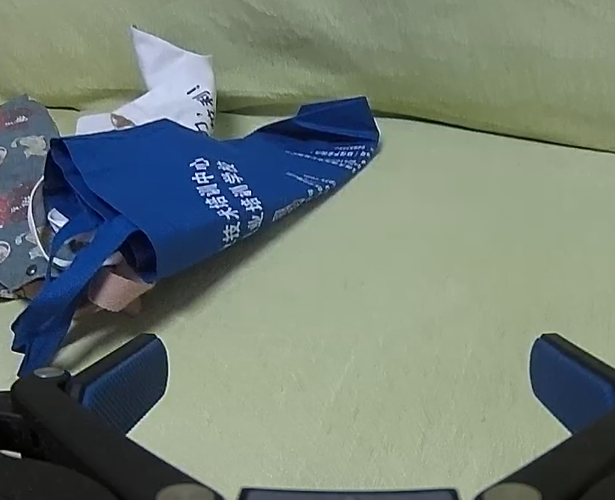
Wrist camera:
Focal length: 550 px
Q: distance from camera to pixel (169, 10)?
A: approximately 78.9cm
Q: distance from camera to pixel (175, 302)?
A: approximately 45.5cm
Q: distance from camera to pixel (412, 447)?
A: approximately 31.4cm
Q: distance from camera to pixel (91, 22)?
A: approximately 87.1cm
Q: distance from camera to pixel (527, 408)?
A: approximately 32.3cm
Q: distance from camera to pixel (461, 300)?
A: approximately 41.8cm
